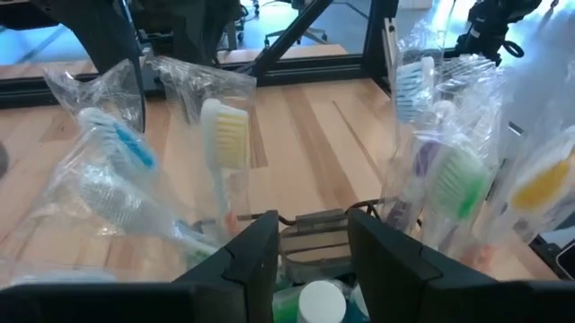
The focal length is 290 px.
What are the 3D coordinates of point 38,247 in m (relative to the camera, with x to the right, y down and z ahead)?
(-0.240, 0.079, 0.275)

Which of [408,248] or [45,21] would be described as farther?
[45,21]

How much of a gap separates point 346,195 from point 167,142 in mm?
252

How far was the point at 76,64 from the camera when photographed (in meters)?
0.59

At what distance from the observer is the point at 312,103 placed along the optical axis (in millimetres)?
482

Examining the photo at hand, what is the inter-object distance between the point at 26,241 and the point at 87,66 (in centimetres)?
42.8

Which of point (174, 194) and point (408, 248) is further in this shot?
point (174, 194)

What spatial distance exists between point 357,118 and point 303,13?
19.1cm

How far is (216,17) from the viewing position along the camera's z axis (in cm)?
16.0

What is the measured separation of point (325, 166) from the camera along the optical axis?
0.36m

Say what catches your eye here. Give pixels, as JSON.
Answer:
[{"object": "white bottle cap", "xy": [321, 301]}]

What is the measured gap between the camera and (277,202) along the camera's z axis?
32.1cm

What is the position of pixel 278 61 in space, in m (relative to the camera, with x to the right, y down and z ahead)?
(-0.020, -0.196, 0.552)

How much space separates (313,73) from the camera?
20.84 inches

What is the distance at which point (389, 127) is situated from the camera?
1.410 feet

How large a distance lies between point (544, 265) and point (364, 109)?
29.6 cm

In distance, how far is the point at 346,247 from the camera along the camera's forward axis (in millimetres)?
190

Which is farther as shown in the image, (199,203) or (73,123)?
(73,123)
